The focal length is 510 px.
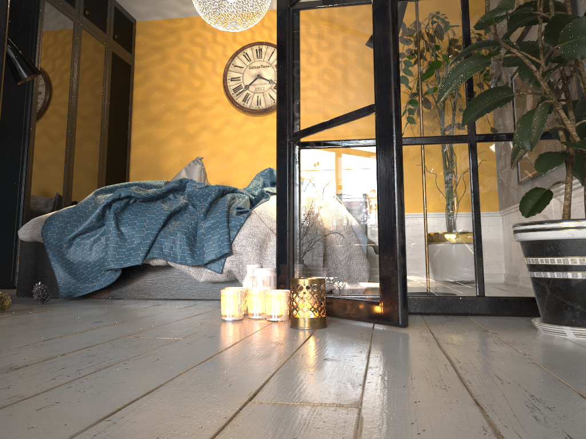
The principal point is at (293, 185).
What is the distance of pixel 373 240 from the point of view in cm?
152

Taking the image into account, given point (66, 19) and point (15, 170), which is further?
point (66, 19)

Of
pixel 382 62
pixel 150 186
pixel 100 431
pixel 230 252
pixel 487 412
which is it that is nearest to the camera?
pixel 100 431

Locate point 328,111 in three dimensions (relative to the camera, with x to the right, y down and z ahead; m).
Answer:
(0.12, -0.26, 1.76)

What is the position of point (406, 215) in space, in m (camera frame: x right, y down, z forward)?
(0.42, 0.11, 1.87)

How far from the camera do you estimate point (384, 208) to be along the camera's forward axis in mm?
1475

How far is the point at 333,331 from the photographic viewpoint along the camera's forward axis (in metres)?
1.39

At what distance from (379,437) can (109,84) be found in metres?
4.60

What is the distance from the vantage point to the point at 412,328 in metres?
1.45

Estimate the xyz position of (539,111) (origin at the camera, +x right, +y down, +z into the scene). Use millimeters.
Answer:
(625, -187, 1284)

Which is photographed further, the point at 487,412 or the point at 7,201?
the point at 7,201

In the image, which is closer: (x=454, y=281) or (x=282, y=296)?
(x=282, y=296)

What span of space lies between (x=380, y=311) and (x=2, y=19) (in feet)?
6.86

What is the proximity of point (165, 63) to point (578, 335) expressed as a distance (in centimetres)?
462

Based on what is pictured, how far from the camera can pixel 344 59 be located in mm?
1707

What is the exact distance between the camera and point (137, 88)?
5.11 metres

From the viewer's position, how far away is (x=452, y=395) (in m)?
0.73

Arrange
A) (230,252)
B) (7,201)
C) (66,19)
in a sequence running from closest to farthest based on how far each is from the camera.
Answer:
(230,252) → (7,201) → (66,19)

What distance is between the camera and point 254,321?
1626mm

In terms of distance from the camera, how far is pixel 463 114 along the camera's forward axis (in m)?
1.52

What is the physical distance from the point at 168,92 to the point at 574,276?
4.40 meters

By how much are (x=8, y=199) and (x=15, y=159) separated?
0.29 metres

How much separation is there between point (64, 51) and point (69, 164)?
0.89 meters
